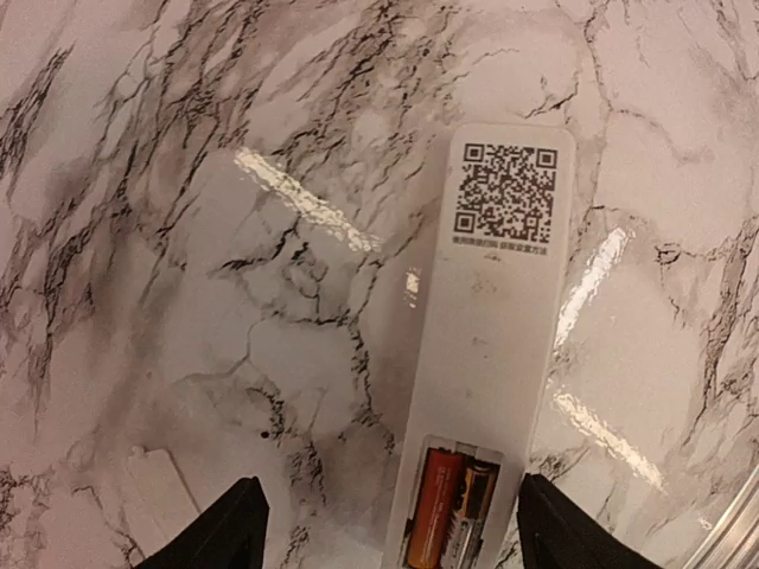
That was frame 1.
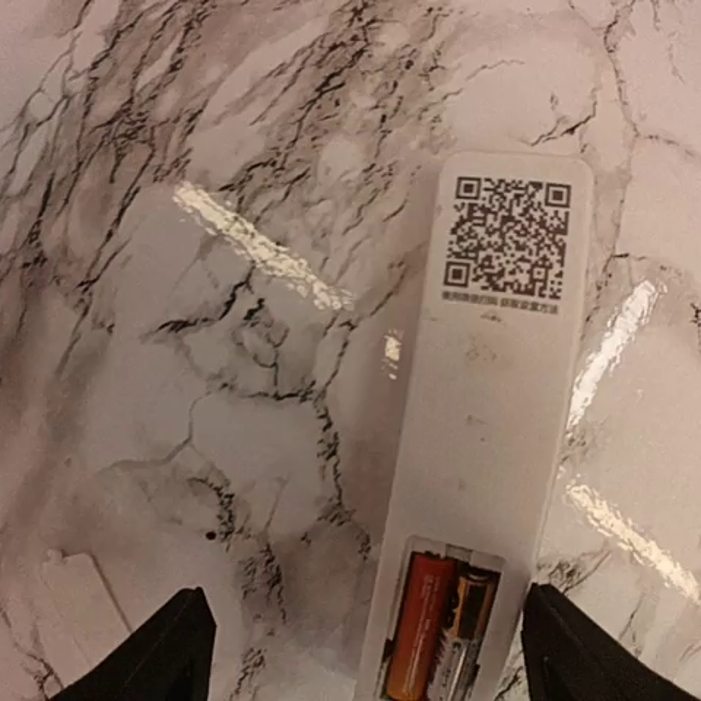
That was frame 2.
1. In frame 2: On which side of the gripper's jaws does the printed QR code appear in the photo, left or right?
Right.
